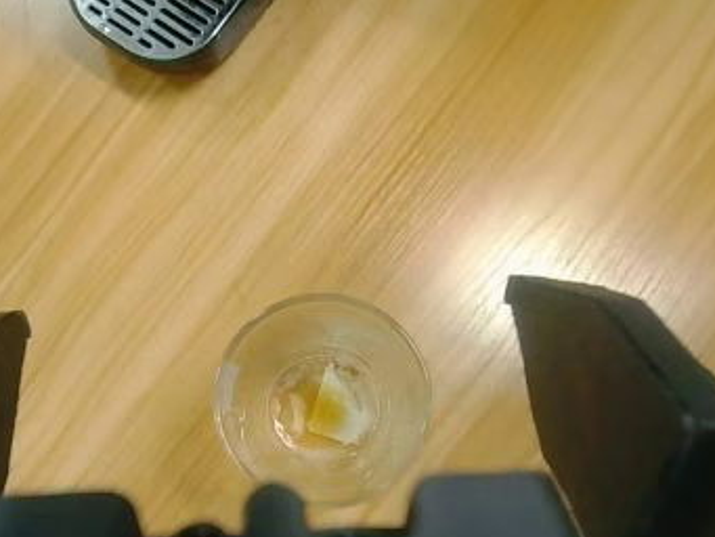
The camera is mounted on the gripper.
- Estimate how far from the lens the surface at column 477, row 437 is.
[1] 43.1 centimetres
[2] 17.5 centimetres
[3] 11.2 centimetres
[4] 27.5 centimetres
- 4
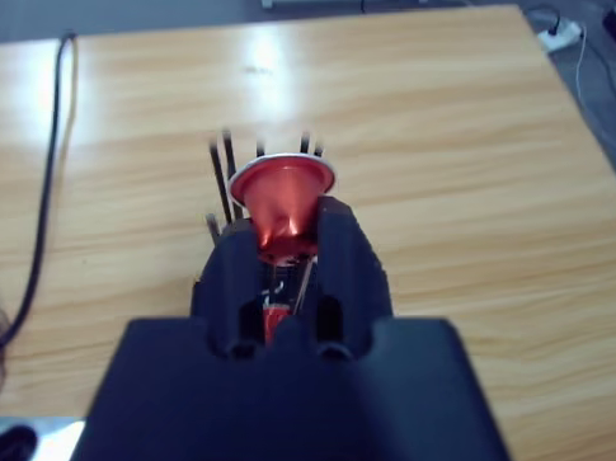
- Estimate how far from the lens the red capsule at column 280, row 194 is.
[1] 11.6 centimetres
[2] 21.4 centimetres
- 1
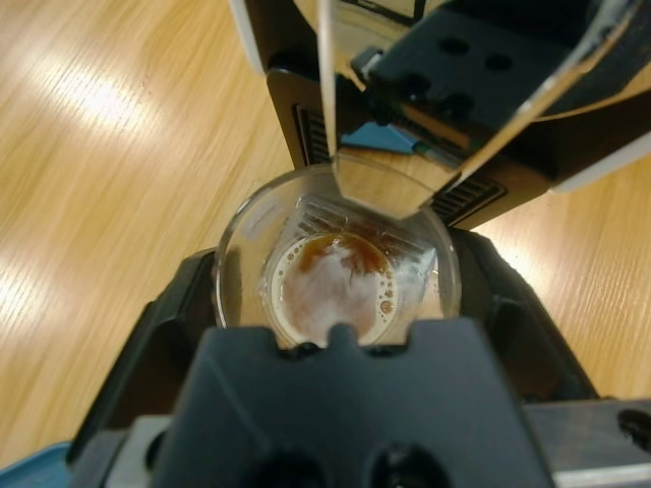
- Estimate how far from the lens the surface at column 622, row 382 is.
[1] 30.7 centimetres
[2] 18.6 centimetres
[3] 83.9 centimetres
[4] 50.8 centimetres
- 2
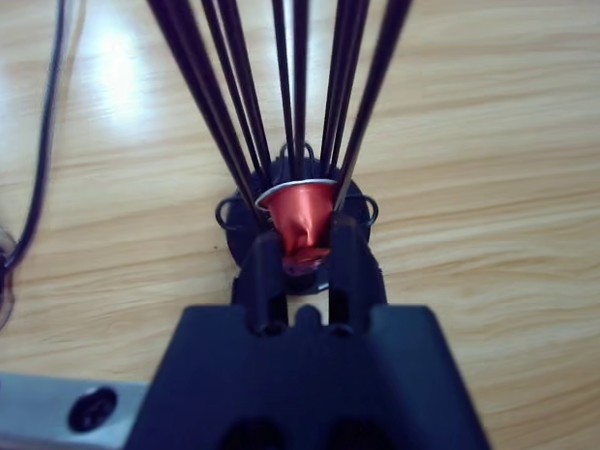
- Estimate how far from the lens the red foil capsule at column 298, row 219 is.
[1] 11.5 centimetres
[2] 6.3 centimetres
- 1
